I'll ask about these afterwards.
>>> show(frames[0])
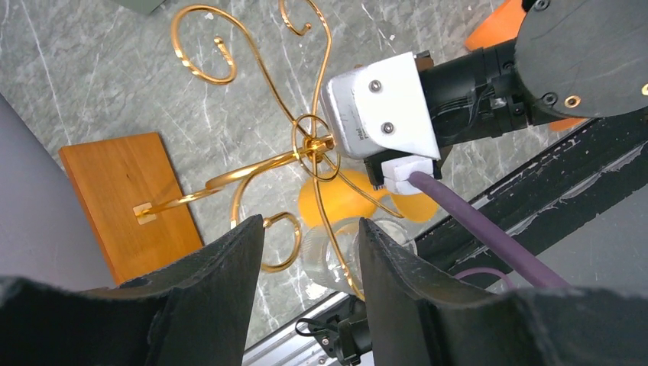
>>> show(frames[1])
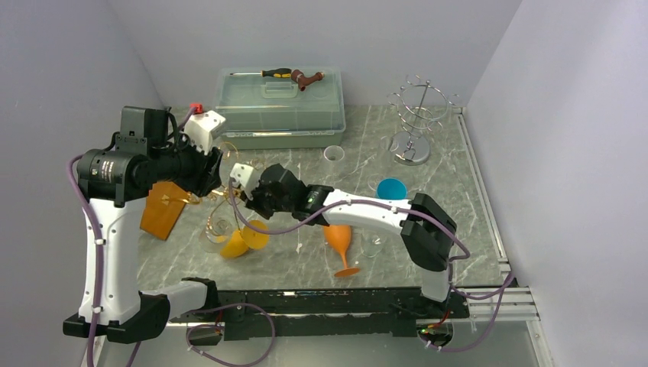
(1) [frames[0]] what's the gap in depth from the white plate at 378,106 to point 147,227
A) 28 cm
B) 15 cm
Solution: A
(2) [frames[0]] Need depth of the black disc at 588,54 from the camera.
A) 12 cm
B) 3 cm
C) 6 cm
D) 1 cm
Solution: A
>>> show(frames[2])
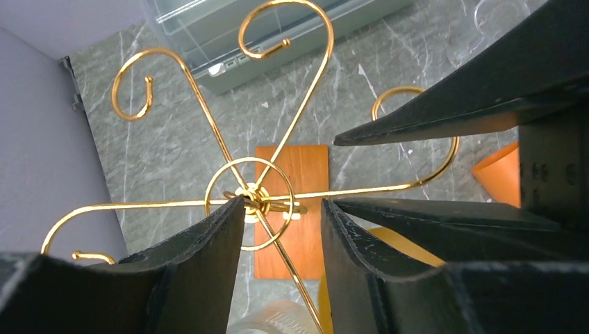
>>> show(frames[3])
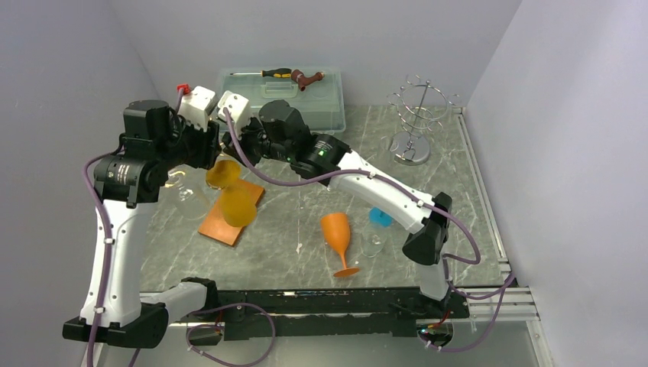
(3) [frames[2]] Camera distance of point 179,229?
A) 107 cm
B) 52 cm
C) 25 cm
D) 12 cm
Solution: B
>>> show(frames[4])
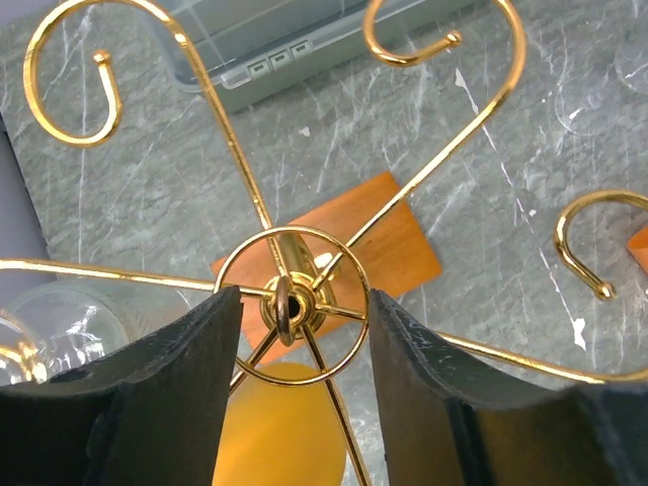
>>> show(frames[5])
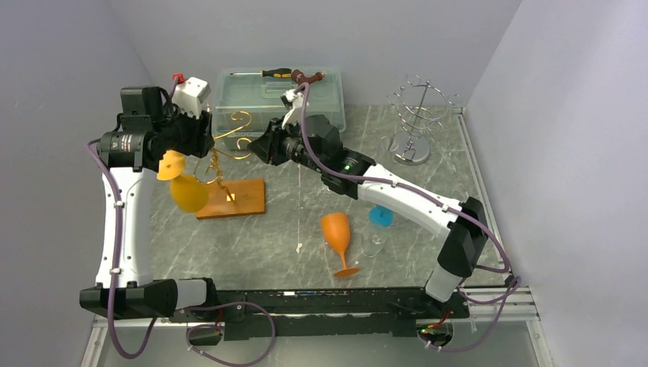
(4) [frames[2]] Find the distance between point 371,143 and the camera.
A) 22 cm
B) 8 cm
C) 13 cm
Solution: C
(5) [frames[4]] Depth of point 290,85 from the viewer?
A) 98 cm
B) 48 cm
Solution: B
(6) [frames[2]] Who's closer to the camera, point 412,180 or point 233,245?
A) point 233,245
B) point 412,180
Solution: A
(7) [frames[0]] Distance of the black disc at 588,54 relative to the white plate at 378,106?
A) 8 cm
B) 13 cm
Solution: A
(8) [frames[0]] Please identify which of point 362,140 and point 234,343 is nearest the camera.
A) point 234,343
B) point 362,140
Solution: A
